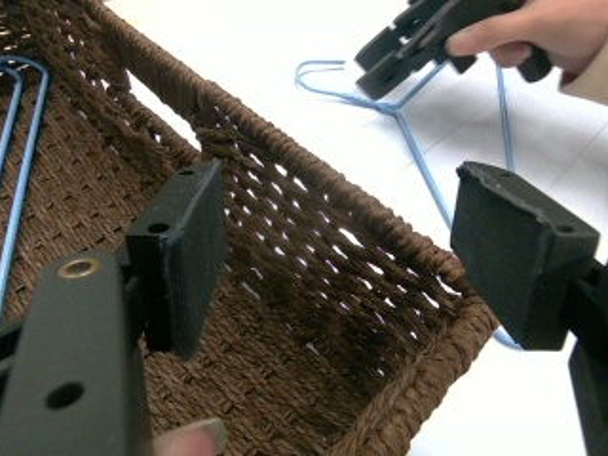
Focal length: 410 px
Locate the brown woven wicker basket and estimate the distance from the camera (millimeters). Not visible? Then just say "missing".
(x=367, y=257), 154 millimetres
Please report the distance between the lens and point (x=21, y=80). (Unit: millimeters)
327 millimetres
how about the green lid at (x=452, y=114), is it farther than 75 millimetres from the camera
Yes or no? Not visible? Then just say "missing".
missing
